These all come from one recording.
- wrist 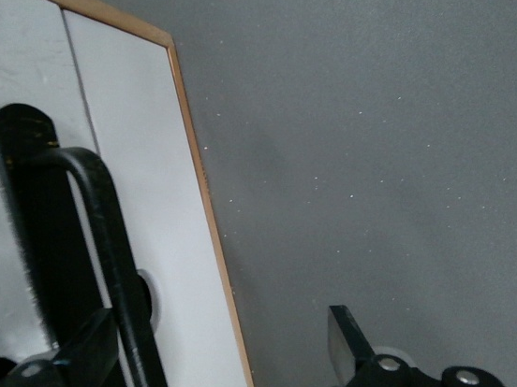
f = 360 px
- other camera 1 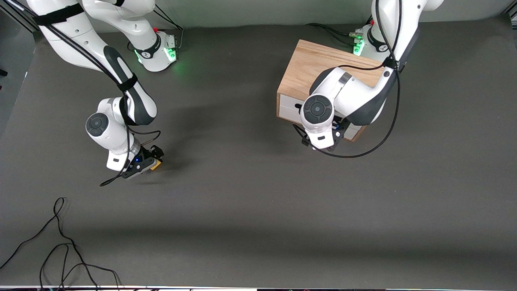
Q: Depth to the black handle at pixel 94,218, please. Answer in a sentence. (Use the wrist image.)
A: Along the camera's viewing axis, the black handle at pixel 94,218 is 136 mm out.
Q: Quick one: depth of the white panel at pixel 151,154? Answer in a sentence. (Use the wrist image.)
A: The camera sees the white panel at pixel 151,154 at a depth of 232 mm.
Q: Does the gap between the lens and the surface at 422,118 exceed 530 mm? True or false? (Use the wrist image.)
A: false
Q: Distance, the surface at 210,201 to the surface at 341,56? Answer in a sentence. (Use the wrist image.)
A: Going straight from the surface at 210,201 to the surface at 341,56 covers 150 mm.
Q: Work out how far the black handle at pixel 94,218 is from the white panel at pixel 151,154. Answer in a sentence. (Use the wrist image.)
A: The Euclidean distance from the black handle at pixel 94,218 to the white panel at pixel 151,154 measures 102 mm.
